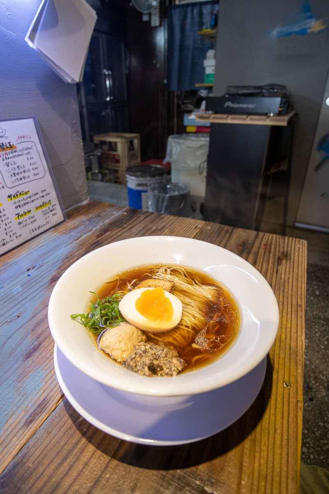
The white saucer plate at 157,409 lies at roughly 297 millimeters from the camera.
